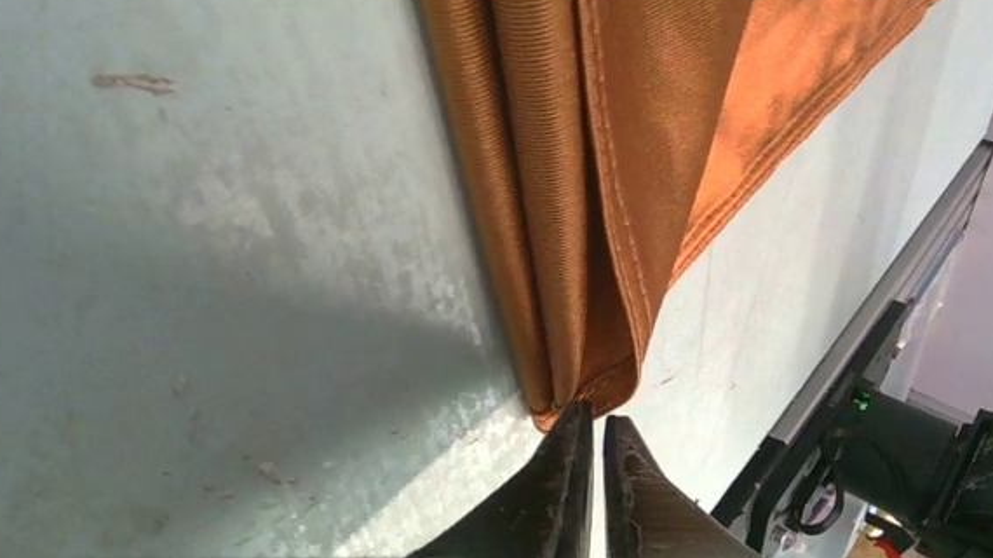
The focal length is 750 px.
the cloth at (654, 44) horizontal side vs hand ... right
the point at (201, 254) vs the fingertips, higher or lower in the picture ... higher
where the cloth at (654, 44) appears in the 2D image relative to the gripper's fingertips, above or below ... above
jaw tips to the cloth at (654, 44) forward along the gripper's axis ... 4.2 cm
